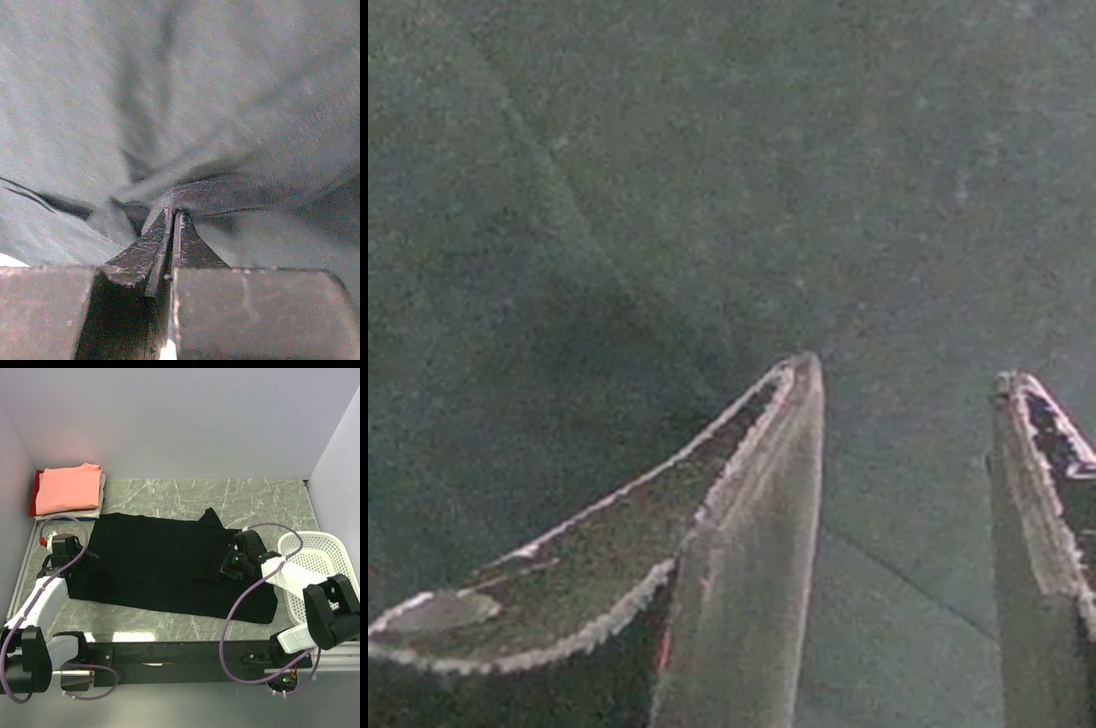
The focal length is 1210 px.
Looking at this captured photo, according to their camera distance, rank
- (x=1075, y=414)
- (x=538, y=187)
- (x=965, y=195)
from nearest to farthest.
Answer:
(x=538, y=187) → (x=965, y=195) → (x=1075, y=414)

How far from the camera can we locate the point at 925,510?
0.836 ft

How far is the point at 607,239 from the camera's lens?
0.679ft

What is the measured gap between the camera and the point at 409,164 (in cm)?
19.1

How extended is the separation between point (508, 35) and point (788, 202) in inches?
2.22

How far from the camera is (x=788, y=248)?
22.1cm

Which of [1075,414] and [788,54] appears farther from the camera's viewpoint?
[1075,414]

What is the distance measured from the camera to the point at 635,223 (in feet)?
0.682

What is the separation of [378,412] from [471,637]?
0.445 feet

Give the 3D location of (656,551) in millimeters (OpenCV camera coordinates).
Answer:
(-5, 13, 92)

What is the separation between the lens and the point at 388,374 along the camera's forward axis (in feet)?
0.658

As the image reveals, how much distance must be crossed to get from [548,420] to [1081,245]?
11.6cm

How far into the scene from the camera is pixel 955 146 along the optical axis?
228 millimetres

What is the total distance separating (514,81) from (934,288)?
0.297 ft

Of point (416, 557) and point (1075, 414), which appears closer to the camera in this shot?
point (416, 557)

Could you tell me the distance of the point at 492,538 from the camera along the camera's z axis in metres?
0.217

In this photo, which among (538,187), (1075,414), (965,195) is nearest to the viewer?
(538,187)

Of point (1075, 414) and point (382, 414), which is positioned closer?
point (382, 414)

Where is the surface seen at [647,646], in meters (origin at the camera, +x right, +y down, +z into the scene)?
(-0.005, 0.016, 0.075)

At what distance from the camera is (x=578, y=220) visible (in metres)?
0.204

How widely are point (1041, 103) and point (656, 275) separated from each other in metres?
0.085

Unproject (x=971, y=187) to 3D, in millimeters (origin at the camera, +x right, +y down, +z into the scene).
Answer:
(47, -35, 233)
